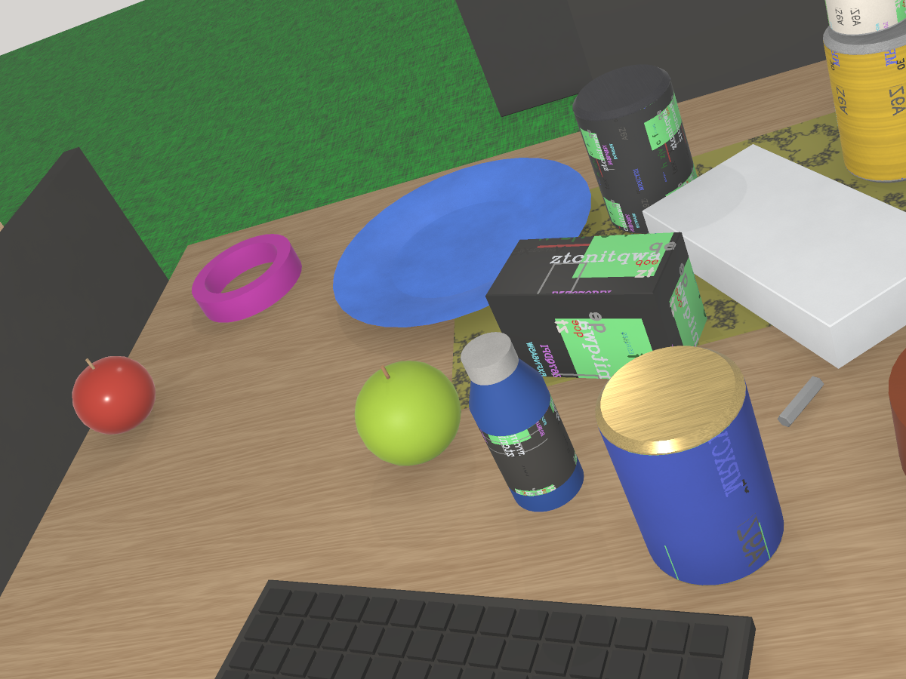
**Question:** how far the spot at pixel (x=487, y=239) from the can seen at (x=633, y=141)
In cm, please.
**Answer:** Roughly 17.4 cm

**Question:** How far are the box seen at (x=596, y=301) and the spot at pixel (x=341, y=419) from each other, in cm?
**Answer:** Roughly 23.1 cm

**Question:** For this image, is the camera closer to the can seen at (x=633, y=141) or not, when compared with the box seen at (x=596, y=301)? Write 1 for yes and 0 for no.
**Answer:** 0

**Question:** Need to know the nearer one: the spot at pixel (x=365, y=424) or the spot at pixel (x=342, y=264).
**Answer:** The spot at pixel (x=365, y=424)

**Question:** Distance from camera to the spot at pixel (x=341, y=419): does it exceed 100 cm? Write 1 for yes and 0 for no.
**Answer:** 0

